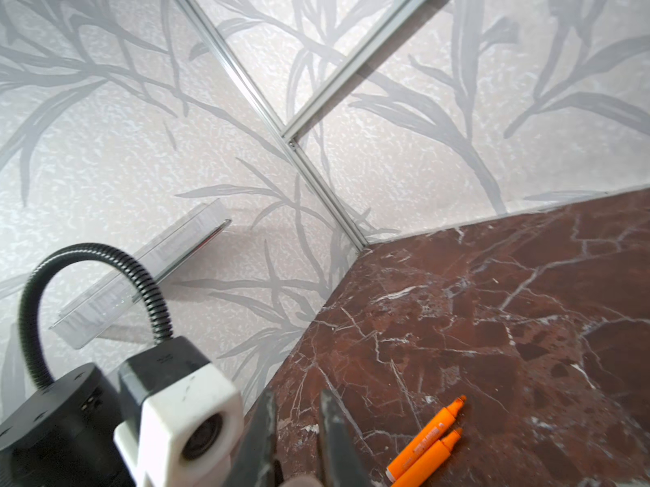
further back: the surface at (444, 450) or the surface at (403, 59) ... surface at (403, 59)
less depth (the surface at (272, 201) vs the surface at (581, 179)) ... surface at (581, 179)
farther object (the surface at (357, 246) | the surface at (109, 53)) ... surface at (357, 246)
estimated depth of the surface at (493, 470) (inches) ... 11.1
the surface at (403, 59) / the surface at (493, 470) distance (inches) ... 22.3
